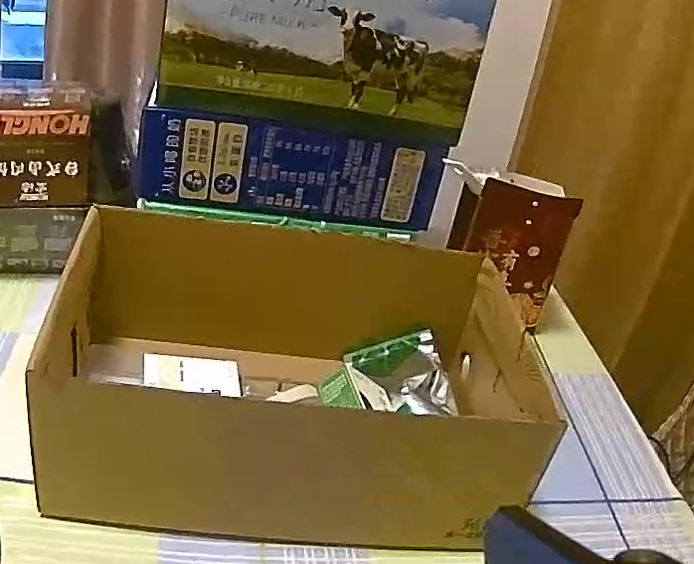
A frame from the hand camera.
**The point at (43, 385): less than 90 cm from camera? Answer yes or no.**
yes

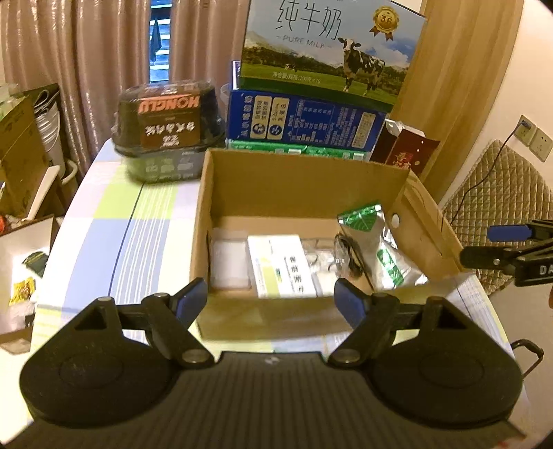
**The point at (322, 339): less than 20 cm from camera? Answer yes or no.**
no

